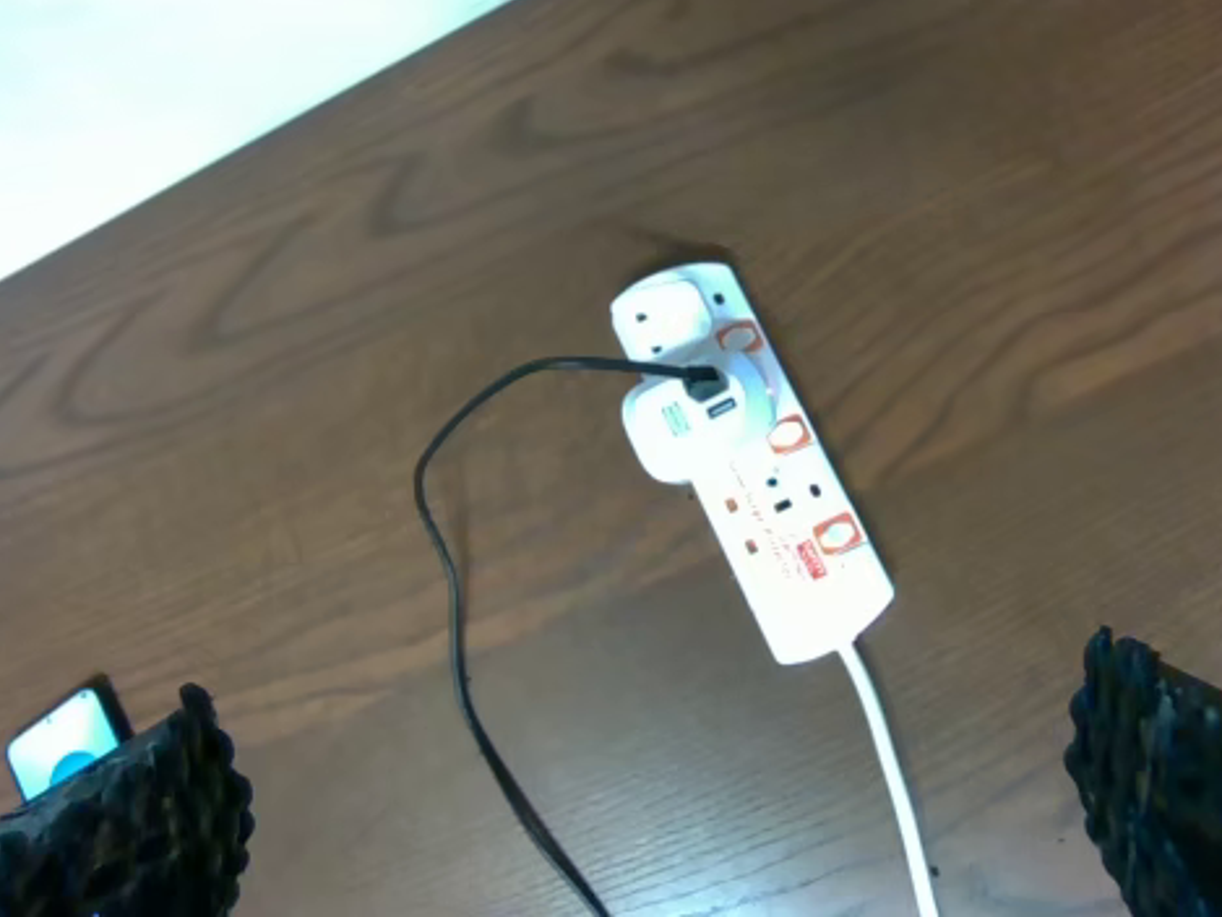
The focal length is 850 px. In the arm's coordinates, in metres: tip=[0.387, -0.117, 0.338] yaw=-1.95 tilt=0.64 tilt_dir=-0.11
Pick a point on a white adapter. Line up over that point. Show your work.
White adapter: at (725, 438)
Going straight down, the gripper lands at: (762, 638)
Offset right in the image ≈ -0.013 m
Offset up in the image ≈ 0.092 m
Image right, in the arm's axes = (cos(yaw), sin(yaw)) = (cos(-1.95), sin(-1.95)) = (-0.370, -0.929)
Image up, in the arm's axes = (-sin(yaw), cos(yaw)) = (0.929, -0.370)
Move = offset right × image right + offset up × image up = -0.013 × (-0.370, -0.929) + 0.092 × (0.929, -0.370) = (0.090, -0.022) m
Goal = tip + move = (0.387, -0.117) + (0.090, -0.022) = (0.477, -0.139) m
Length of the move = √(0.090² + (-0.022)²) = 0.093 m
Lined up before moving (within 0.02 m)? 0.093 ≥ 0.02, so no
